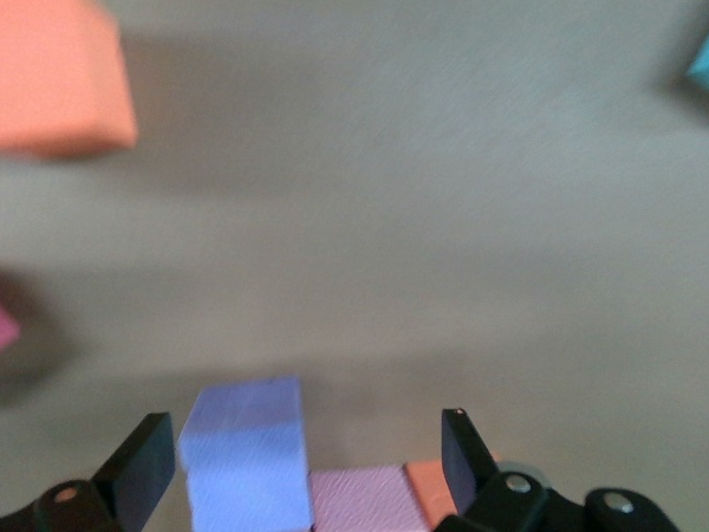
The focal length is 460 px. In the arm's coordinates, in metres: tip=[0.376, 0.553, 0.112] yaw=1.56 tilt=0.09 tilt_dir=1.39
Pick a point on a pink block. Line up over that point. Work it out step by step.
Pink block: at (360, 498)
Going straight down, the gripper lands at: (303, 323)
Offset right in the image ≈ 0.031 m
Offset up in the image ≈ -0.100 m
Image right, in the arm's axes = (cos(yaw), sin(yaw)) = (cos(1.56), sin(1.56)) = (0.011, 1.000)
Image up, in the arm's axes = (-sin(yaw), cos(yaw)) = (-1.000, 0.011)
Move = offset right × image right + offset up × image up = 0.031 × (0.011, 1.000) + (-0.100) × (-1.000, 0.011) = (0.100, 0.030) m
New position = tip + move = (0.376, 0.553) + (0.100, 0.030) = (0.476, 0.583) m
Distance to move = √(0.100² + 0.030²) = 0.104 m
Already lined up (within 0.02 m)? 0.104 ≥ 0.02, so no
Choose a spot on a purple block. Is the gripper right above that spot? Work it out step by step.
Purple block: at (248, 454)
Going straight down, the gripper lands at: (303, 323)
Offset right in the image ≈ -0.029 m
Offset up in the image ≈ -0.045 m
Image right, in the arm's axes = (cos(yaw), sin(yaw)) = (cos(1.56), sin(1.56)) = (0.011, 1.000)
Image up, in the arm's axes = (-sin(yaw), cos(yaw)) = (-1.000, 0.011)
Move = offset right × image right + offset up × image up = -0.029 × (0.011, 1.000) + (-0.045) × (-1.000, 0.011) = (0.045, -0.029) m
New position = tip + move = (0.376, 0.553) + (0.045, -0.029) = (0.421, 0.524) m
Distance to move = √(0.045² + (-0.029)²) = 0.054 m
Lined up (within 0.02 m)? 0.054 ≥ 0.02, so no
